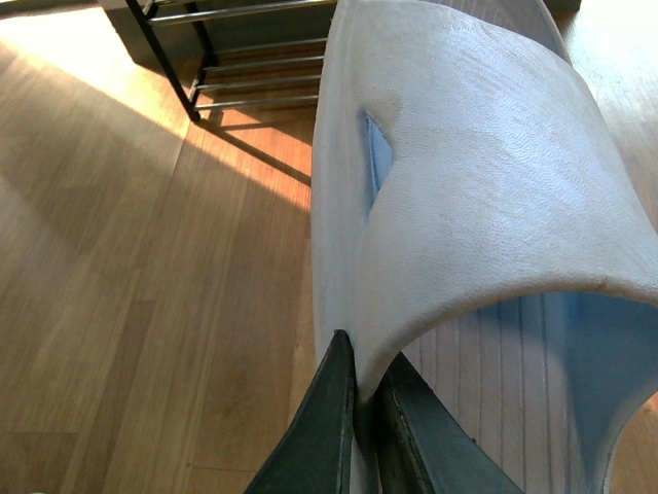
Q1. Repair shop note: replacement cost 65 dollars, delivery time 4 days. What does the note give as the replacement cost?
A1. 65 dollars

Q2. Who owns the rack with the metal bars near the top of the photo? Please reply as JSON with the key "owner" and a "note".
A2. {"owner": null, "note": "The photo can't show who owns the rack."}

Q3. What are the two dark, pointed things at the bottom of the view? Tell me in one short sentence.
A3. They are the fingers of the gripper.

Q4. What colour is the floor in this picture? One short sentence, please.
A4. The floor is brown.

Q5. Tell me the distance from the camera to the point at <272, 168>. Use m. Tell me briefly.
A5. Close to 0.693 m.

Q6. Report the depth value at the point at <216, 208>. Use m. Tell me briefly.
A6. The depth is 0.665 m.

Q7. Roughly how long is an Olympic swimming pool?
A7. 50 metres

Q8. Is the point at <238, 173> nearer to the camera than the pale slide sandal near <484, 175>, or the other way round? Tell me briefly.
A8. The pale slide sandal near <484, 175>, I think.

Q9. Camera-to-point at <125, 363> range? Use m. Tell me briefly.
A9. That's 0.553 m.

